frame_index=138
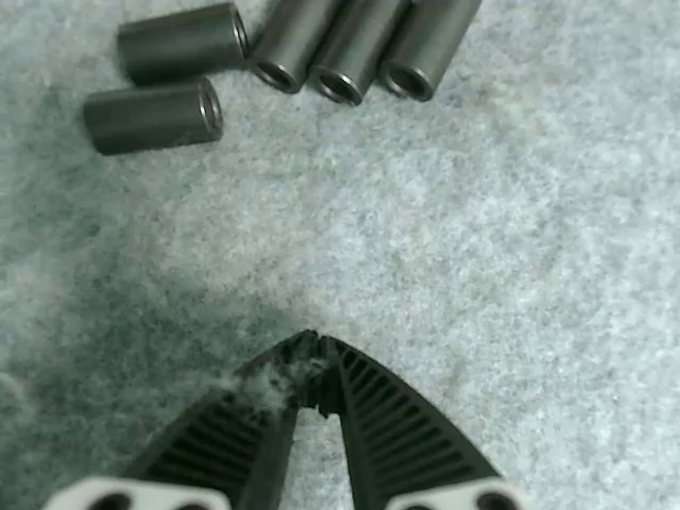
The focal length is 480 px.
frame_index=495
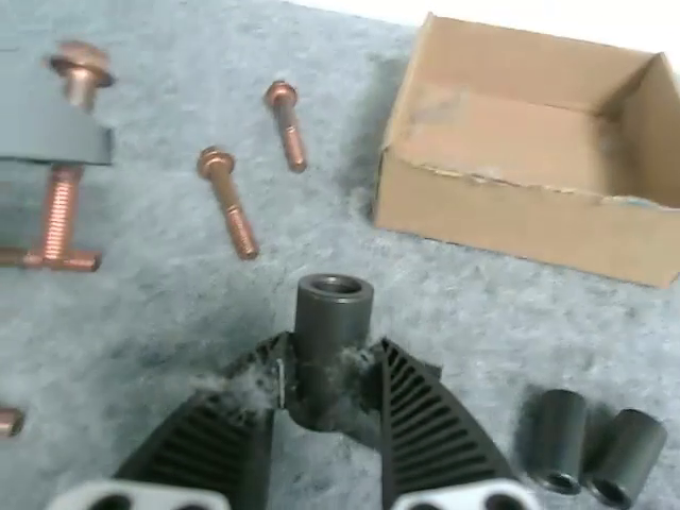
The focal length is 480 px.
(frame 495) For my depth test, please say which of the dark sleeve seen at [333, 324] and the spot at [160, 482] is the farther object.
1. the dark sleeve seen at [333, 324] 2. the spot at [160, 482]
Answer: 1.
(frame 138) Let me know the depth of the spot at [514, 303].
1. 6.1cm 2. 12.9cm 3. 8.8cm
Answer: 2.
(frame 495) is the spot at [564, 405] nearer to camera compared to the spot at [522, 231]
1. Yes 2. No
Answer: 1.
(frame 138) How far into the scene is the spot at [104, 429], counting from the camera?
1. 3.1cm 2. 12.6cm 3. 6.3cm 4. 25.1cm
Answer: 2.
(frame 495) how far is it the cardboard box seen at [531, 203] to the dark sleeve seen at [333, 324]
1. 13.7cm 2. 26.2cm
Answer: 1.
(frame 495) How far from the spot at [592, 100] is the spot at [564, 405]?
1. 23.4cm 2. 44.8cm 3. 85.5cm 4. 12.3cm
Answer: 1.
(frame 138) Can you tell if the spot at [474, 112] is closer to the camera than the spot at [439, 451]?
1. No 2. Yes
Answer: 1.
